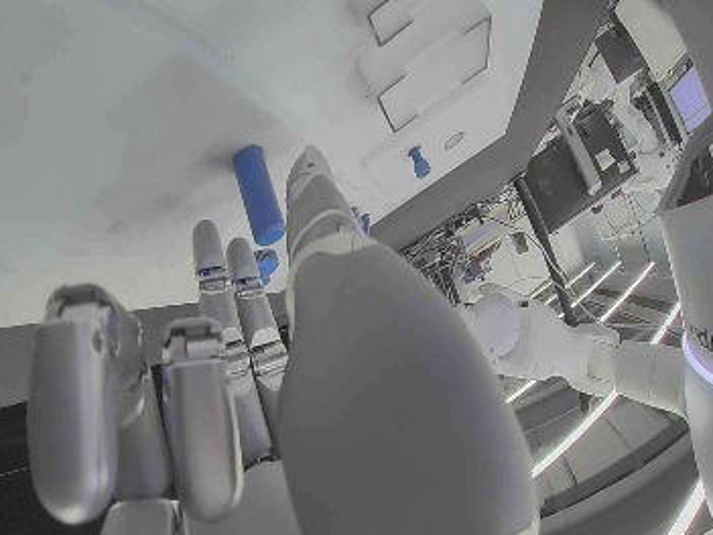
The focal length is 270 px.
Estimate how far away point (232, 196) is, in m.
0.167
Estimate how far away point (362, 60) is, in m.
0.116
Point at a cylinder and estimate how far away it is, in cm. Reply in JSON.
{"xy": [256, 190], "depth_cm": 12.8}
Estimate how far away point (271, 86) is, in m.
0.110
